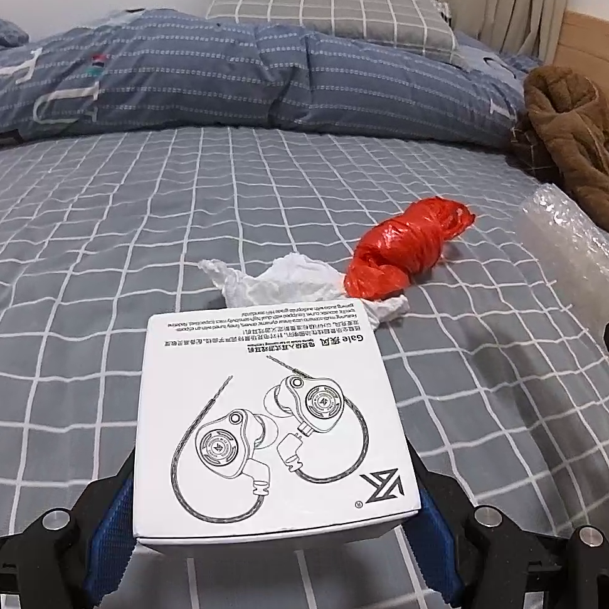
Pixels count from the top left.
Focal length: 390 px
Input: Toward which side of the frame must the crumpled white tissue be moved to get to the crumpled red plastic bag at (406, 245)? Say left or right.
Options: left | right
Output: right
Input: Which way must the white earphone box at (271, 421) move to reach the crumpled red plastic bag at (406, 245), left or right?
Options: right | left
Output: right
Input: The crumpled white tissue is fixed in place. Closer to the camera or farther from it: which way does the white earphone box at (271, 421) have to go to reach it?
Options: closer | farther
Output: farther
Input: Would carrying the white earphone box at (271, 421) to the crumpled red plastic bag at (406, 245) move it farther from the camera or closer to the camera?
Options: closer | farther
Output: farther
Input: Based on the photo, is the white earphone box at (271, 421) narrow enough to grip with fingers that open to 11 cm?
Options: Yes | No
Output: Yes
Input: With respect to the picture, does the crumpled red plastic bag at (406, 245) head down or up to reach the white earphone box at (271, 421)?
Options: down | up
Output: down
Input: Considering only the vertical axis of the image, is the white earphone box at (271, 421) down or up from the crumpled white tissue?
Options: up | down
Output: down
